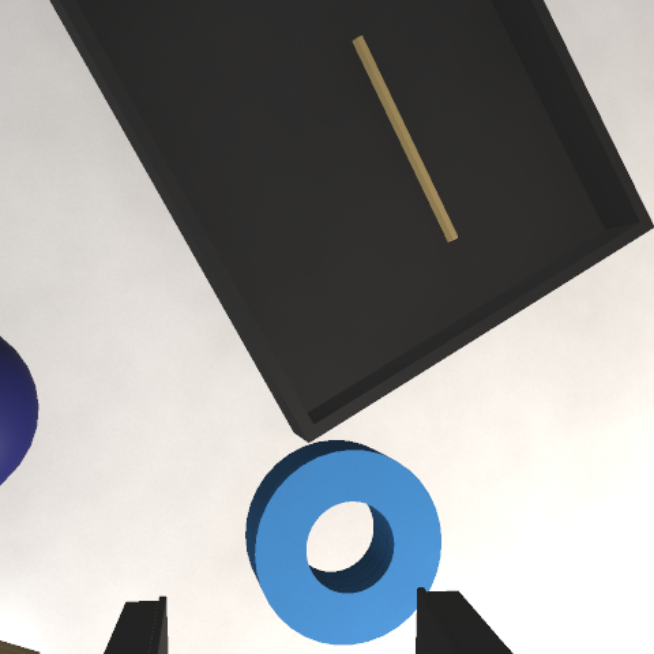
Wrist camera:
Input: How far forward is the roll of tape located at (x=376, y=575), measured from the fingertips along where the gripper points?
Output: Along where the gripper points, the separation between its tips and the roll of tape located at (x=376, y=575) is 113 millimetres.
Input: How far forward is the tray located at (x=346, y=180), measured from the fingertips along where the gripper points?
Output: Along where the gripper points, the separation between its tips and the tray located at (x=346, y=180) is 145 millimetres.
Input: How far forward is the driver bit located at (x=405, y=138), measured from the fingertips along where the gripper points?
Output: Along where the gripper points, the separation between its tips and the driver bit located at (x=405, y=138) is 146 millimetres.
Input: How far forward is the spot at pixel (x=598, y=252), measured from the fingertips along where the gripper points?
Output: Along where the gripper points, the separation between its tips and the spot at pixel (x=598, y=252) is 136 millimetres.
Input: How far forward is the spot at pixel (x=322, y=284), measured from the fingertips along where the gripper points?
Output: Along where the gripper points, the separation between its tips and the spot at pixel (x=322, y=284) is 138 millimetres.
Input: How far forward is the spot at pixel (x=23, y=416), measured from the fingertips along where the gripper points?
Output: Along where the gripper points, the separation between its tips and the spot at pixel (x=23, y=416) is 84 millimetres.
